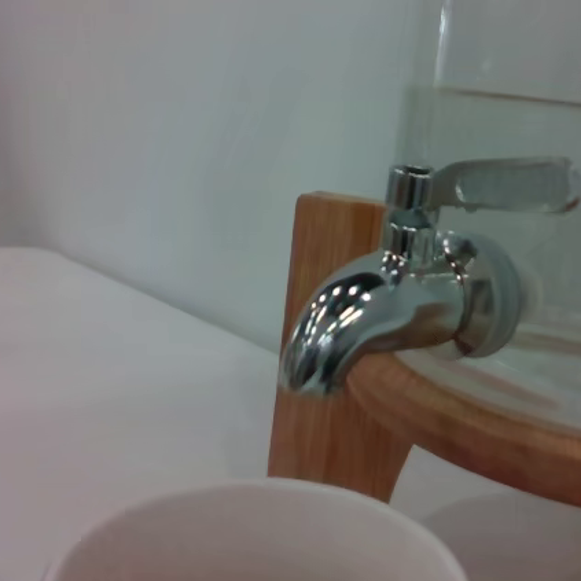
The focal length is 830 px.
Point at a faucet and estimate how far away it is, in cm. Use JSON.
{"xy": [433, 289], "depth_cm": 20.3}
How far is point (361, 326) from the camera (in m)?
0.196
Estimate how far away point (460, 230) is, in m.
0.212
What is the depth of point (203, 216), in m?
0.611
